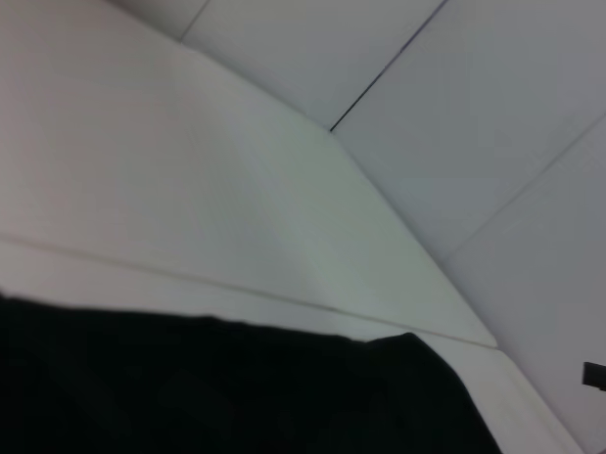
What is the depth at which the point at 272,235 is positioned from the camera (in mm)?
631

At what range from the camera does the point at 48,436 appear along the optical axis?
268 mm

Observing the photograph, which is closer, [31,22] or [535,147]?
[31,22]

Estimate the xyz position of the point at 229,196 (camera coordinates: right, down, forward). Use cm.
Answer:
(-7.7, -3.3, 62.8)

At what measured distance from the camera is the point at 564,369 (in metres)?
0.905

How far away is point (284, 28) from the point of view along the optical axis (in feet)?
3.448

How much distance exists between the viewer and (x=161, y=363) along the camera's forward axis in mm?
362

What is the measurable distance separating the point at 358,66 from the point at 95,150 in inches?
30.33

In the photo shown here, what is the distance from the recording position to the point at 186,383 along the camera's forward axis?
14.39 inches

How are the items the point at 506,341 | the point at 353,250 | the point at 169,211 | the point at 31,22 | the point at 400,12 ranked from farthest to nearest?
the point at 400,12
the point at 506,341
the point at 353,250
the point at 31,22
the point at 169,211

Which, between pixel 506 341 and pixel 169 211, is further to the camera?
pixel 506 341

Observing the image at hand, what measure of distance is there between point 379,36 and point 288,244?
25.55 inches

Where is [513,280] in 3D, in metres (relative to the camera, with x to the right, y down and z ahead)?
(0.342, 0.087, 0.978)

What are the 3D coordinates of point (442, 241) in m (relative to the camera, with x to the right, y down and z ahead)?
(0.248, 0.025, 1.067)

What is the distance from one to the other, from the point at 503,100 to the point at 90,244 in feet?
2.770

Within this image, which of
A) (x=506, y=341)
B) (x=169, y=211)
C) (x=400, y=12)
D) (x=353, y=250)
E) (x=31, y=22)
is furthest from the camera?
(x=400, y=12)

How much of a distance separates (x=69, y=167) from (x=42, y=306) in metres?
0.156

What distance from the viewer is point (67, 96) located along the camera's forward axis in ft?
1.774

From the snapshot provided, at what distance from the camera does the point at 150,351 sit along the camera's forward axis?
0.363 m

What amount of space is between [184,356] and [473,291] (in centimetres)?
73.0

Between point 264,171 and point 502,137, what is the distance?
48.1 centimetres

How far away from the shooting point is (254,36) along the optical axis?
1.037 meters

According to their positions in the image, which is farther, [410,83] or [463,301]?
[410,83]
